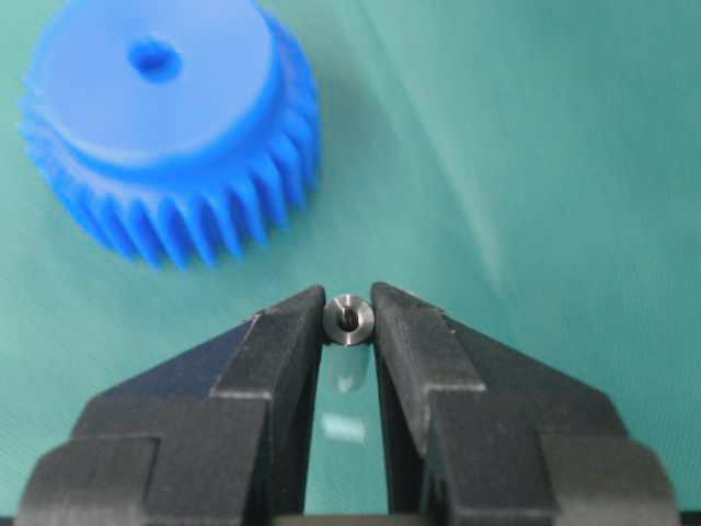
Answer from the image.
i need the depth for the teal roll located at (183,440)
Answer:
teal roll not visible
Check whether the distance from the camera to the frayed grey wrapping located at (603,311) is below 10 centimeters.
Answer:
not in this picture
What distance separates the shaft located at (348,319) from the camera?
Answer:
14.5 centimeters
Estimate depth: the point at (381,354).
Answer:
13.8 centimeters
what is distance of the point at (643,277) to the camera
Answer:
21.4 centimeters
